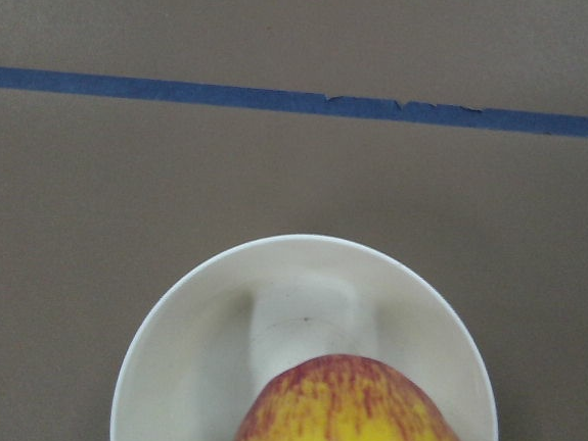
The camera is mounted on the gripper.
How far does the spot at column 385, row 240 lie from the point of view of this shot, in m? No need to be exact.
Maybe 0.20 metres.
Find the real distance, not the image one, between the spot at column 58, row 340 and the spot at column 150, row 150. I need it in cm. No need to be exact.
Roughly 9 centimetres in a straight line.
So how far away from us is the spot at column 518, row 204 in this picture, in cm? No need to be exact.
Around 20 centimetres.
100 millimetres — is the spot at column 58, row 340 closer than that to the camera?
No.
